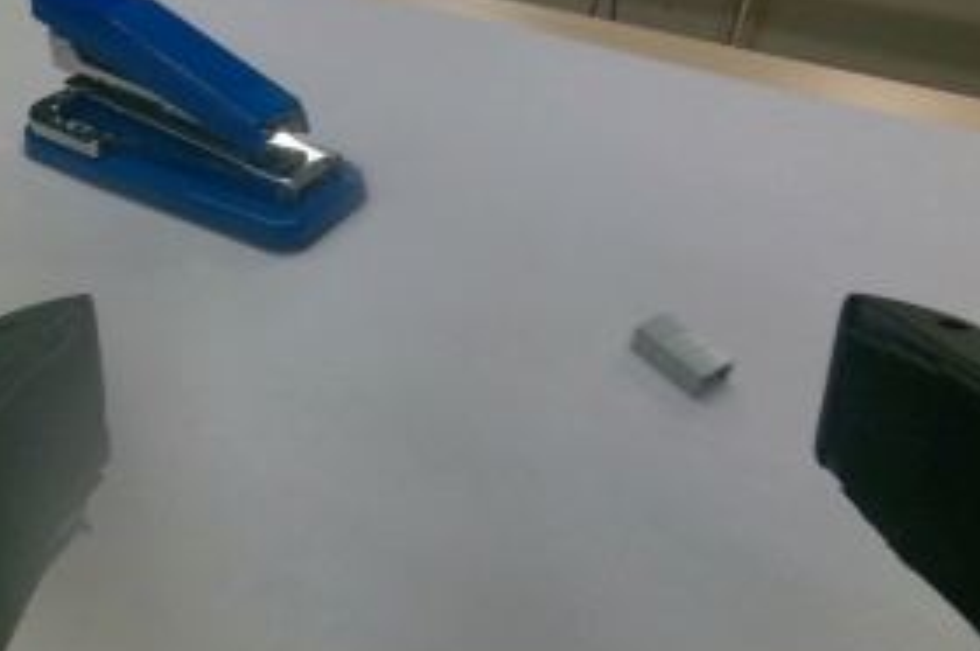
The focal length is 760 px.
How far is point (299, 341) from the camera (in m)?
0.213
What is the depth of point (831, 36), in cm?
131.2
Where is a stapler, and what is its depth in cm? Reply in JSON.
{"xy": [183, 117], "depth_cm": 25.9}
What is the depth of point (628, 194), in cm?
27.9
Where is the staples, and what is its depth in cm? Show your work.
Position in the image: (684, 355)
Edge pixels: (643, 326), (718, 382)
Size in pixels = sqrt((718 - 643)**2 + (382 - 326)**2) = 94 px
Actual size ~ 2.4 cm
Distance = focal length * actual size / size in pixels = 760 * 2.4 / 94 = 19.4 cm
